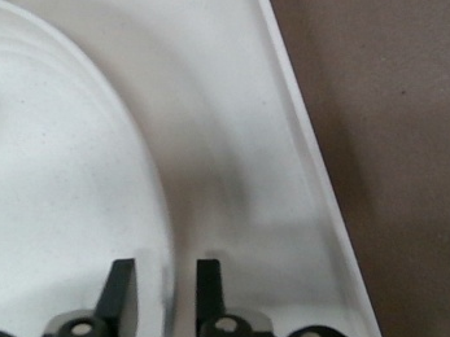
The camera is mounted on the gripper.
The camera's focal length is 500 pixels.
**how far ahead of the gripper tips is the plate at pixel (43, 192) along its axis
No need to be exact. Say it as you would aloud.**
four centimetres

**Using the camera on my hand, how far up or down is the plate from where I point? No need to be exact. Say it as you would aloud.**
up two centimetres

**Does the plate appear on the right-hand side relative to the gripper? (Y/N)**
N

